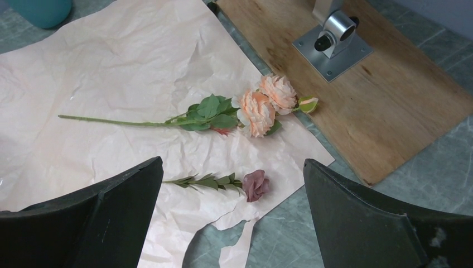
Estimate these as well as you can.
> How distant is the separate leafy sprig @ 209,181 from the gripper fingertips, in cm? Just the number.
24.4
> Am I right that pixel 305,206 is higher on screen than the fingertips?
no
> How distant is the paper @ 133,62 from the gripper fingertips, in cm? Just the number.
41.3
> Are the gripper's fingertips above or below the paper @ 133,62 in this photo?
below
